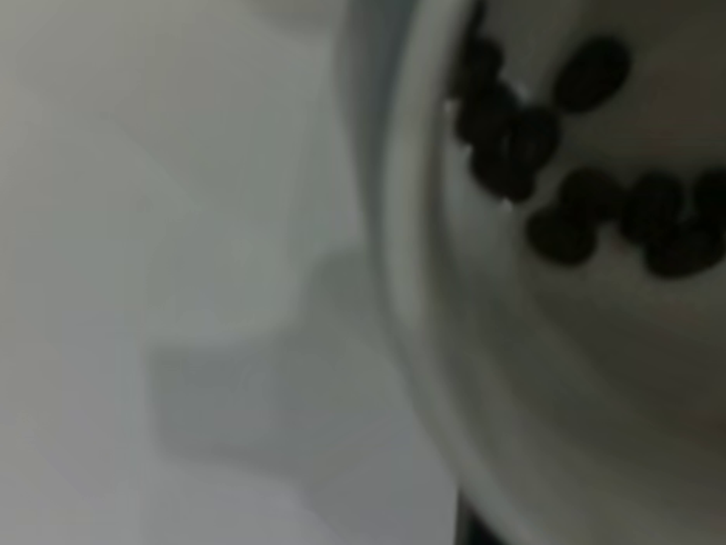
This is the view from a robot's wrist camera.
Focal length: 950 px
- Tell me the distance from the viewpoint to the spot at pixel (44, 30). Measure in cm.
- 18.4 cm.
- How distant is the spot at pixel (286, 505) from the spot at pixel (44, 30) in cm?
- 11.3 cm.
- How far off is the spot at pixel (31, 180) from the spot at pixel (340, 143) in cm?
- 6.5 cm.
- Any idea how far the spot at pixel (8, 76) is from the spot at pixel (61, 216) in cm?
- 3.0 cm.
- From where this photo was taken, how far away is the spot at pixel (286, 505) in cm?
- 21.4 cm.
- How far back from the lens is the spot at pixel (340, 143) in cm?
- 18.4 cm.
